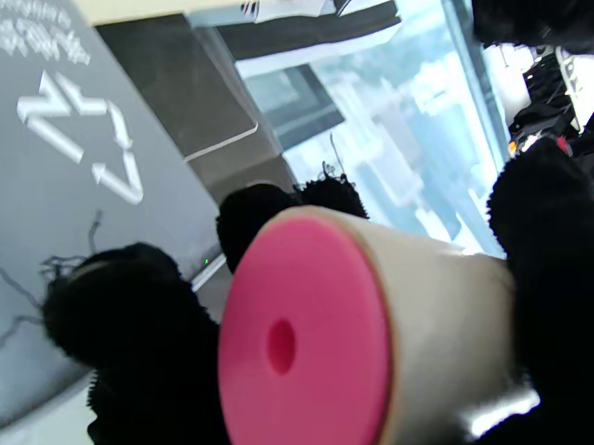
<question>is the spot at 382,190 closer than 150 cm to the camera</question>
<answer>yes</answer>
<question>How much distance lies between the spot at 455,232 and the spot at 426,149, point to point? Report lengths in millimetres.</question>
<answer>206</answer>
